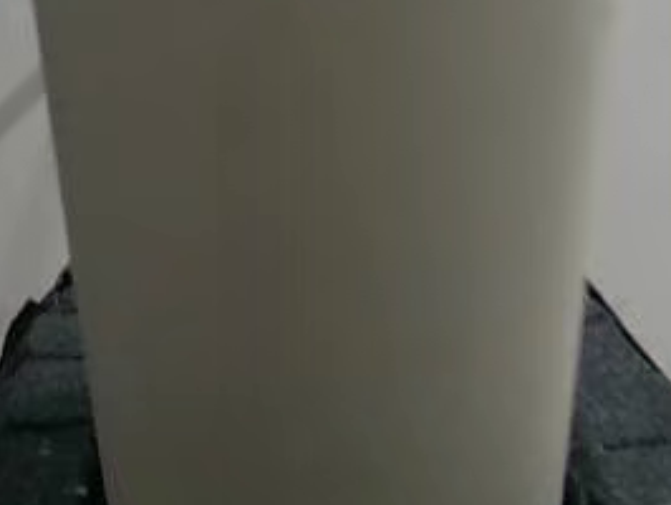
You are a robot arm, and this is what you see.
estimated depth of point [66, 443]: 64 millimetres.
point [394, 69] depth from viewpoint: 57 millimetres.
point [117, 440] z-depth: 61 millimetres.
depth of point [248, 445]: 57 millimetres.
